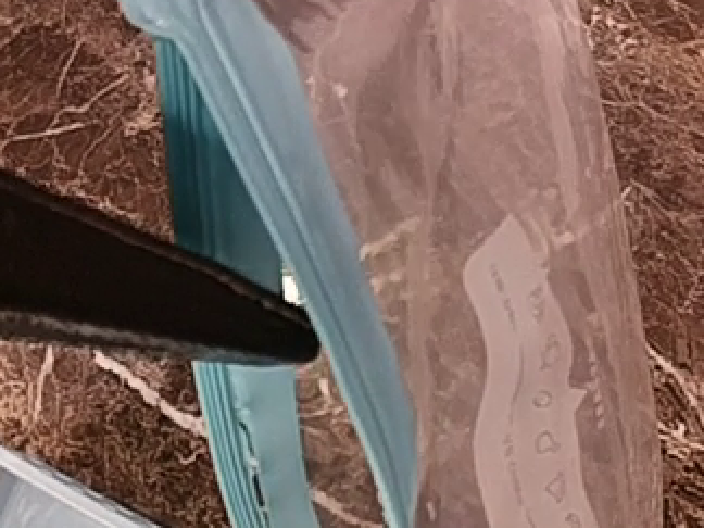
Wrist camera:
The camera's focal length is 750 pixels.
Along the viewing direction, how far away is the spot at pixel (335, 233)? 73 mm.
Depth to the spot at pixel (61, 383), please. 308 mm.
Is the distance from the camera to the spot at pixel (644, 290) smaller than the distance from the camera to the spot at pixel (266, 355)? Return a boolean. False
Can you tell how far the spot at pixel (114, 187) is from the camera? 342 mm.
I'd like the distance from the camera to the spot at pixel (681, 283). 291 mm.
